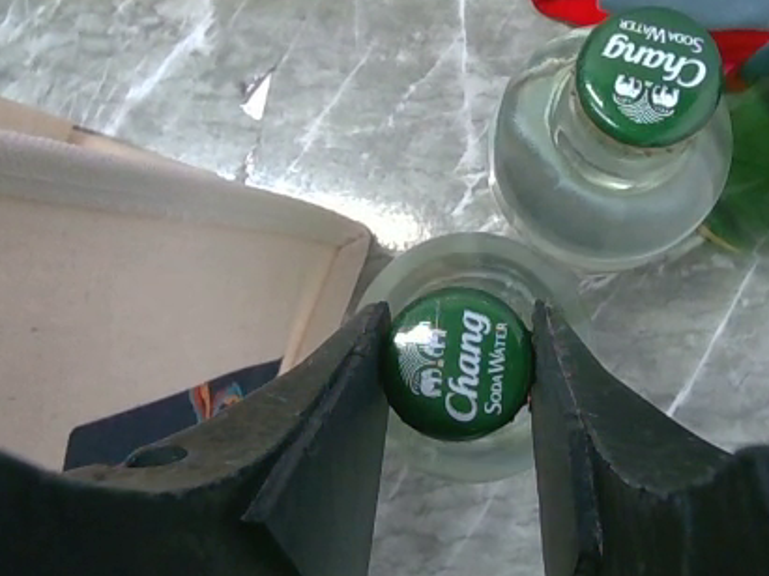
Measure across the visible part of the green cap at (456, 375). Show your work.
Actual size ≈ 2.7 cm
Opposite edges: (447, 440), (469, 288)
Size in pixels = √((469 − 447)² + (440 − 288)²) = 154 px
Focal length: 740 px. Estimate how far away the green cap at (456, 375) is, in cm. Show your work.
Distance from the camera = focal length × actual size ÷ size in pixels = 740 × 2.7 ÷ 154 = 13.0 cm
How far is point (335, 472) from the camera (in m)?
0.103
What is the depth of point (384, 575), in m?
0.289
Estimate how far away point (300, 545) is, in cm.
8.4
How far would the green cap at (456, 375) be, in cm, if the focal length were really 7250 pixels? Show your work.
Distance from the camera = focal length × actual size ÷ size in pixels = 7250 × 2.7 ÷ 154 = 127.1 cm
